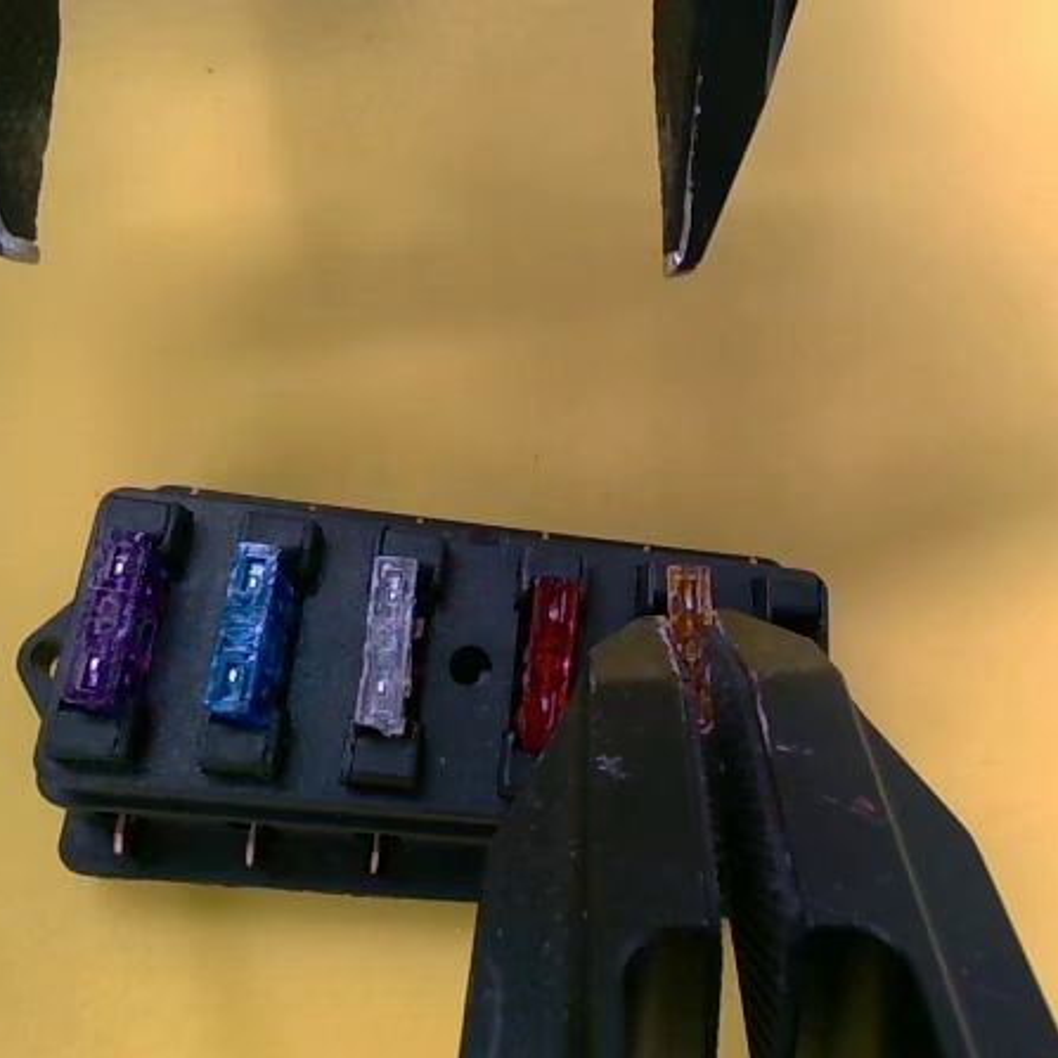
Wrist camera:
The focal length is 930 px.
If the robot pushed the red fuse at [555, 592] sideways toward the blue fuse at [244, 685], would it push to the left or right, as seen by the camera?
Answer: Left.
A person stands across from the camera looking straight at it. To that person, is the red fuse at [555, 592] on the right or left side of the blue fuse at [244, 685]?
Answer: Left.
Suppose the robot wants the black fuse box at [318, 803] to leave its view as fast as possible. Should it rotate the camera left or right?
Answer: Right.
